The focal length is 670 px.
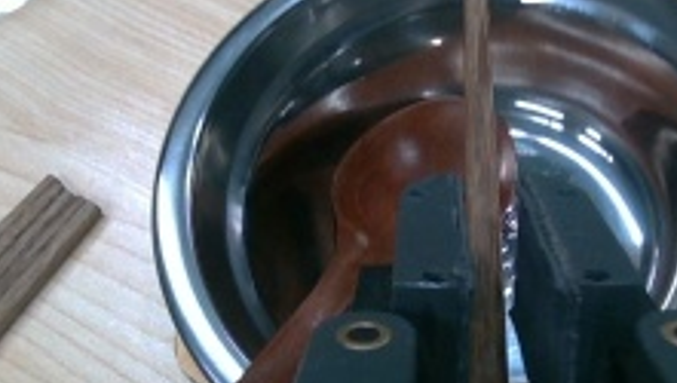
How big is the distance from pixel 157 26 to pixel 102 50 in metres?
0.020

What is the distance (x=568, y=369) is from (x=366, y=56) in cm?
11.8

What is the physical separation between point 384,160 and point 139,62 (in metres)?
0.112

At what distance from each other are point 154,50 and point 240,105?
9.3 cm

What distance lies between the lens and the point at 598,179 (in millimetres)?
164

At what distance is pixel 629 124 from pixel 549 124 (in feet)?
0.069

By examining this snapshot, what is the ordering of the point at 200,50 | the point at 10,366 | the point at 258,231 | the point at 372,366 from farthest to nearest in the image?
the point at 200,50 > the point at 10,366 > the point at 258,231 > the point at 372,366

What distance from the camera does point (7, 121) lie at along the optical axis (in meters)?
0.231

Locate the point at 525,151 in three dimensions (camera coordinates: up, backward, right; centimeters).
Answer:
(1.1, -17.5, 5.1)

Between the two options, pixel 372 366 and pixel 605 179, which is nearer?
pixel 372 366

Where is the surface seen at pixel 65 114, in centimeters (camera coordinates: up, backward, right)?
(2.5, -22.7, -8.6)

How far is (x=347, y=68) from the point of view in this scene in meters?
0.174

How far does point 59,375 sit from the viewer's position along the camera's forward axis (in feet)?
0.591

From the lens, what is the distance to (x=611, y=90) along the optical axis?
160 millimetres

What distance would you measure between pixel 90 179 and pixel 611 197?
0.151 m

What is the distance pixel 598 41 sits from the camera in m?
0.159

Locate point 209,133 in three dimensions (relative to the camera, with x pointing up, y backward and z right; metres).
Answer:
(0.013, -0.149, -0.027)

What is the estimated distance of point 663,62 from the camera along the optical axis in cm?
15.0

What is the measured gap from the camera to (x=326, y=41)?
6.65 inches

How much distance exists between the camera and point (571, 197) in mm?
89

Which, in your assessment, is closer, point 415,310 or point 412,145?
point 415,310

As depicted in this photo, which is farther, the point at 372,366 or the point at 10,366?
the point at 10,366

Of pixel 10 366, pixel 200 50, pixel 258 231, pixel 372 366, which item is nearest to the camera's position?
pixel 372 366
